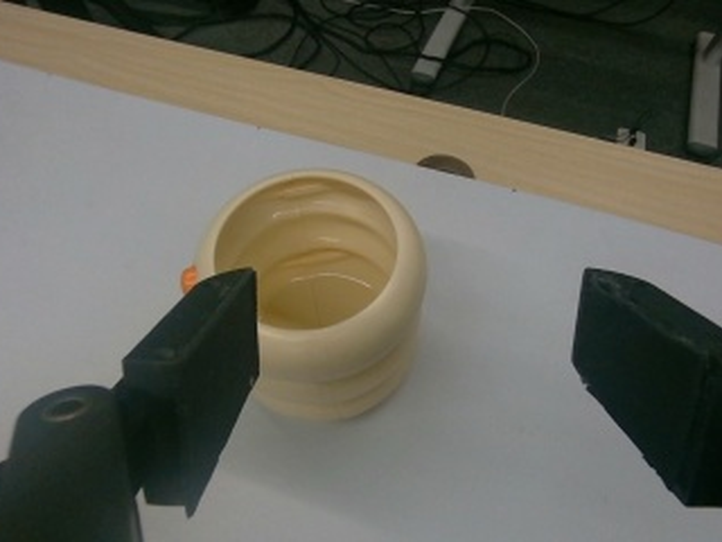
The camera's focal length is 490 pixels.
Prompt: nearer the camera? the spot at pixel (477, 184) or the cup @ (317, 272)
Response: the cup @ (317, 272)

